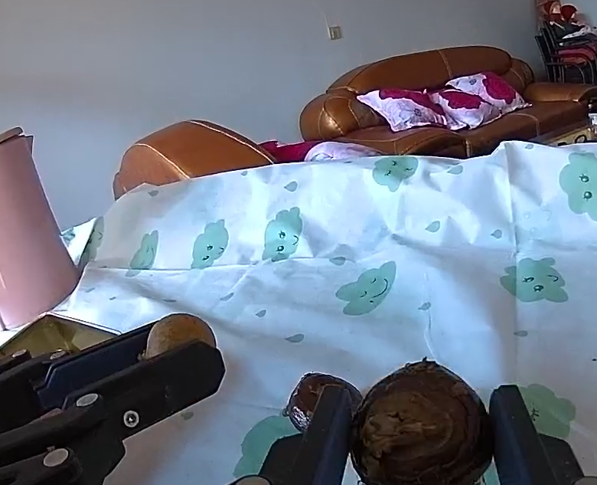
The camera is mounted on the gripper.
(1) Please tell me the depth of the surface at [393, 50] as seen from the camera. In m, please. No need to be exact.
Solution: 3.1m
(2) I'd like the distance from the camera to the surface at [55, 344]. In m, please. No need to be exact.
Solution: 0.4m
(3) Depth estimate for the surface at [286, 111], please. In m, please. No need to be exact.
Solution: 2.9m
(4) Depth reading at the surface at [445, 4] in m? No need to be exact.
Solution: 3.3m
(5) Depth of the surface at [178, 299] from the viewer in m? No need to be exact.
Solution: 0.4m
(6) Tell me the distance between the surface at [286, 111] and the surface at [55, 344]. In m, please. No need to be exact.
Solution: 2.6m
